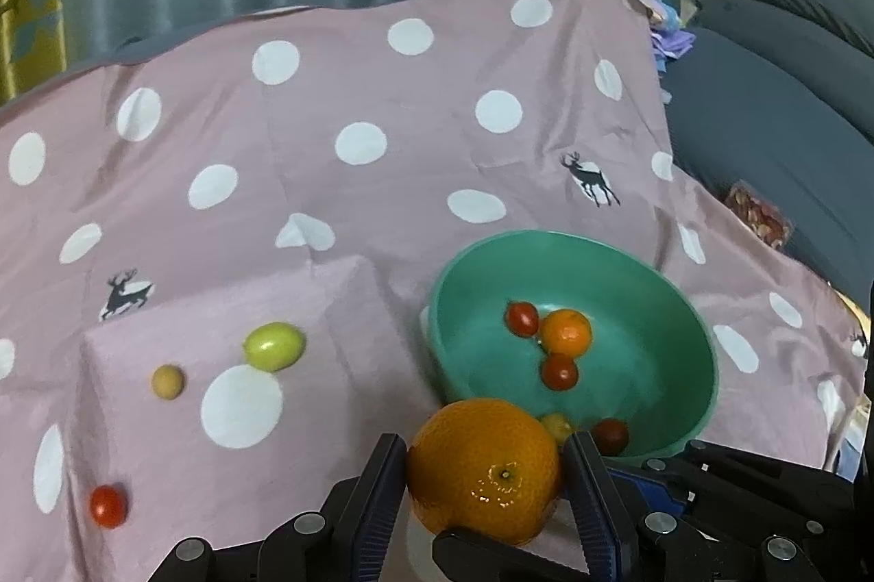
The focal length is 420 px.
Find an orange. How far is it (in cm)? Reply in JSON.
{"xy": [482, 466], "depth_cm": 10.2}
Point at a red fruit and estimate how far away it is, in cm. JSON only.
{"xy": [559, 368], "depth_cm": 31.5}
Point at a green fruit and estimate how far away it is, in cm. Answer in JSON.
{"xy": [273, 346], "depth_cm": 28.1}
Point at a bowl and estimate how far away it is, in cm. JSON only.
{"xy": [650, 364], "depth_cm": 34.2}
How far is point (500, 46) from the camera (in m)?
0.533
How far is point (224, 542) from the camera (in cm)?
20.7
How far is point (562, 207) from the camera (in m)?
0.519
